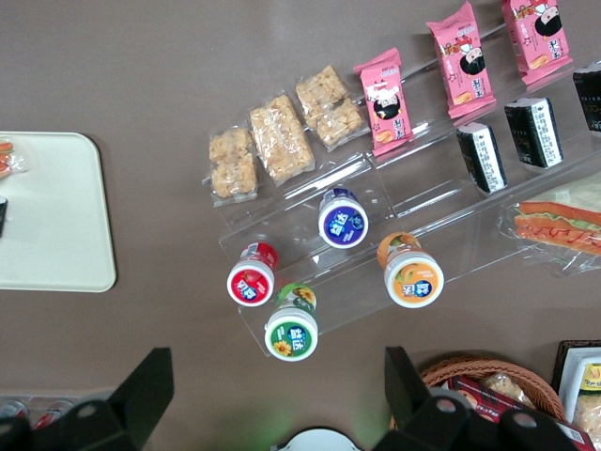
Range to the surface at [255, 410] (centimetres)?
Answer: 68.9 cm
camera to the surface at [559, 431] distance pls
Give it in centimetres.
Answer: 8.6 cm
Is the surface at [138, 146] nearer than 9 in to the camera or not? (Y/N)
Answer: N
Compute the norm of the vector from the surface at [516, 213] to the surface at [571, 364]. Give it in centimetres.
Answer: 37.1 cm
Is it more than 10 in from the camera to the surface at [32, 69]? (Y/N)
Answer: Y
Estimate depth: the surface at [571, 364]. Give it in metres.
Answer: 0.602 m
